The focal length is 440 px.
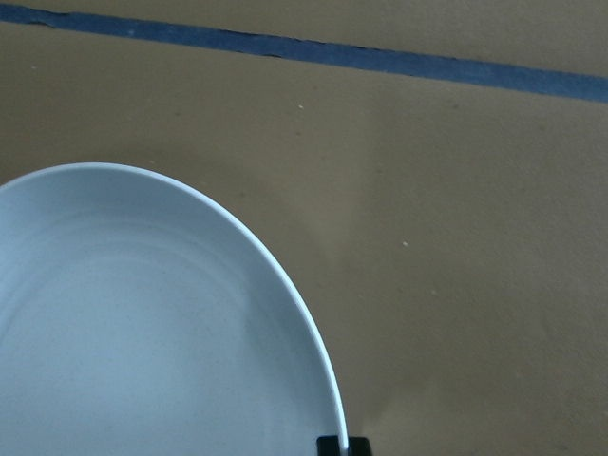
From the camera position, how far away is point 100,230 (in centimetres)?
19.5

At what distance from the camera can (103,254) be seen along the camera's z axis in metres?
0.198

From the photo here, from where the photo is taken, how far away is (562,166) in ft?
0.569

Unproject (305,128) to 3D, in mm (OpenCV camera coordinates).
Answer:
(0, -44, 196)

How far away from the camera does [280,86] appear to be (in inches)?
7.88

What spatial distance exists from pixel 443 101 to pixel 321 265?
0.086 m

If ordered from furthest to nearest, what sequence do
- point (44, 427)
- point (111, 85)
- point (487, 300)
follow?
1. point (111, 85)
2. point (44, 427)
3. point (487, 300)

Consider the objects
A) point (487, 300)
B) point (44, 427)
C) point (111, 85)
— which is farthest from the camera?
point (111, 85)

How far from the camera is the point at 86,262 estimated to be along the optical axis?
200 millimetres

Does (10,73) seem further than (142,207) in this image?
Yes

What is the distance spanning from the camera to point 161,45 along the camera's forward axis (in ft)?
0.704

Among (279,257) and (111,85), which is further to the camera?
(111,85)

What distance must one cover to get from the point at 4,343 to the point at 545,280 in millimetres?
240

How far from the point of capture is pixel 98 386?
197 millimetres

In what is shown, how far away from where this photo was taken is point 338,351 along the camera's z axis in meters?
0.185

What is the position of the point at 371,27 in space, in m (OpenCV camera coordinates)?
(0.029, -0.088, 0.193)

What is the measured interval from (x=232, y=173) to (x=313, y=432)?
11.5 cm

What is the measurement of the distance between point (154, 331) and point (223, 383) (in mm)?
39

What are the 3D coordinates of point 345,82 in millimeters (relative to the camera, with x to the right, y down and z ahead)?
(18, -64, 194)

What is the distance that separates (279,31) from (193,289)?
12.3 centimetres

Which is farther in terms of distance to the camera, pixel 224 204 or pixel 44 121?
pixel 44 121

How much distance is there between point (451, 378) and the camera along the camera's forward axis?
0.576 feet

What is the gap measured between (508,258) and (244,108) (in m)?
0.131
